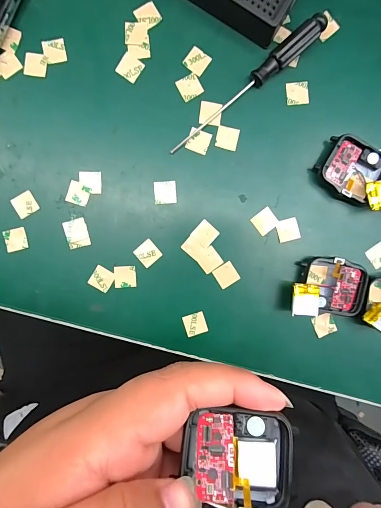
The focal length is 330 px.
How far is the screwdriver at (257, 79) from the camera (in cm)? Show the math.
Edge pixels: (173, 153), (326, 17)
Physical size parallel to the image plane ≈ 14.0 cm
Size in pixels = √((326 − 173)² + (153 − 17)²) = 205 px
Depth = focal length × physical size ÷ size in pixels = 330 × 14.0 ÷ 205 = 22.5 cm
